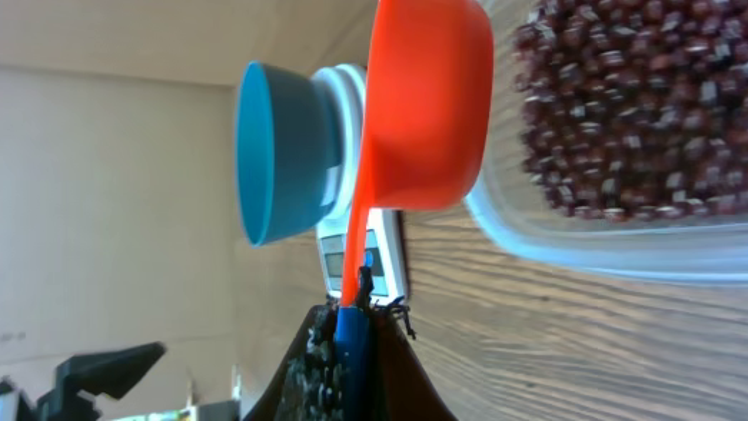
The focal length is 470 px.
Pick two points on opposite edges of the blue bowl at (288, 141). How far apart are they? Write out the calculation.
Physical size ≈ 13.6 cm
Opposite edges: (288, 72), (288, 235)
Apparent size = 235 - 72 = 163 px
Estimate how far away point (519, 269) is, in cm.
25.9
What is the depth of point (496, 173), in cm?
18.2
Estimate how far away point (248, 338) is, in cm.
97.8
